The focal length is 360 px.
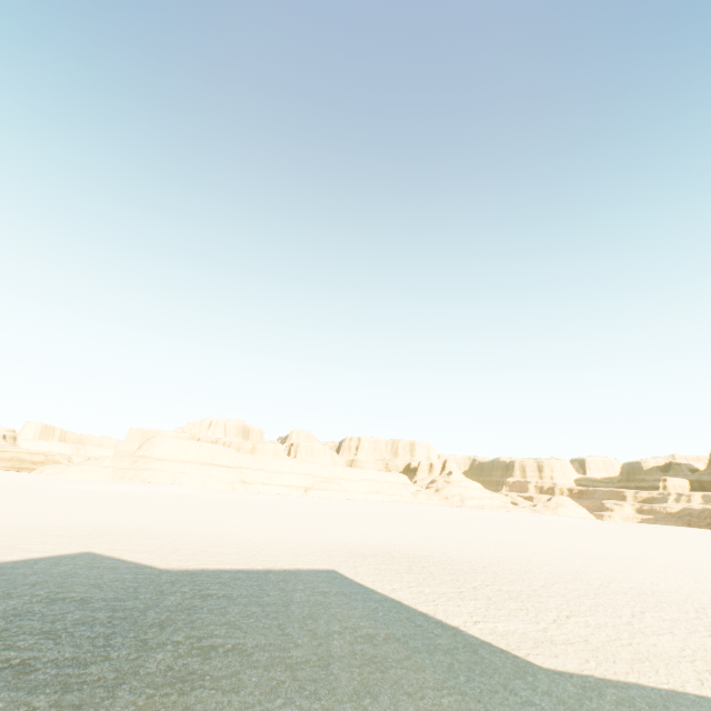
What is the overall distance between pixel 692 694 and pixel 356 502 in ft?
240

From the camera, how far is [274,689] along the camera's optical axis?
20.5 feet

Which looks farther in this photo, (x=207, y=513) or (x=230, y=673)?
(x=207, y=513)

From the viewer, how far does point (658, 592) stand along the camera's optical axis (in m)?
16.2

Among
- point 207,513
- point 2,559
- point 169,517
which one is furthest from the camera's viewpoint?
point 207,513

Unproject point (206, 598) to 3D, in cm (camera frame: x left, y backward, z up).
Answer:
(442, -1052, -718)

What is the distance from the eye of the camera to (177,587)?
11.3m

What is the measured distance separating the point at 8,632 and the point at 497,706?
987cm

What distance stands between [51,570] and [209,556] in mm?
5716

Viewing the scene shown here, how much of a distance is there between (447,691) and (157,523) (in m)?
23.8

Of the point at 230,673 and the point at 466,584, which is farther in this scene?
the point at 466,584

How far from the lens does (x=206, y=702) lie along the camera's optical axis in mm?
5719

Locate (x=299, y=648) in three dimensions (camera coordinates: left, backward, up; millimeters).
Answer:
(1240, -7855, -6468)

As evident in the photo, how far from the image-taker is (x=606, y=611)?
12.6m

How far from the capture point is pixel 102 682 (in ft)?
19.7

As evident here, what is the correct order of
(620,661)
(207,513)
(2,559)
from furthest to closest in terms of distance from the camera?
(207,513) → (2,559) → (620,661)

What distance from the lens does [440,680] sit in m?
7.00

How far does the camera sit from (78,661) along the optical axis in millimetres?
6598

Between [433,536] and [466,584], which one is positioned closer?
[466,584]

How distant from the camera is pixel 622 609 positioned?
13.0m

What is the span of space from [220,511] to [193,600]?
2836cm

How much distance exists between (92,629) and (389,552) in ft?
51.8

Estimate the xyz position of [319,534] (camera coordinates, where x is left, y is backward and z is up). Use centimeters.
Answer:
(257, -2534, -1279)
